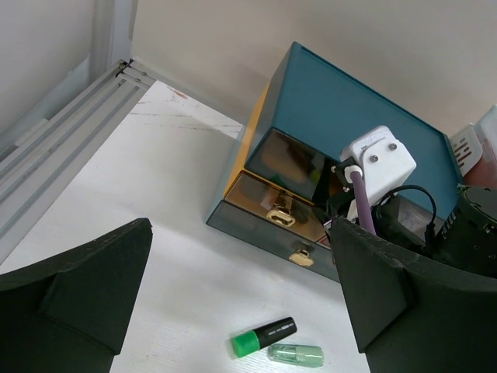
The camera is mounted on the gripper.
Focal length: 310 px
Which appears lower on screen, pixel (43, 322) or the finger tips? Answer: pixel (43, 322)
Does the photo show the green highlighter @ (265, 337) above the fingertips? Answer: no
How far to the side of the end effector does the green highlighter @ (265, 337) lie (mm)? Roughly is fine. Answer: 26 right
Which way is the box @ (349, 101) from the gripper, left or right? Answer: right
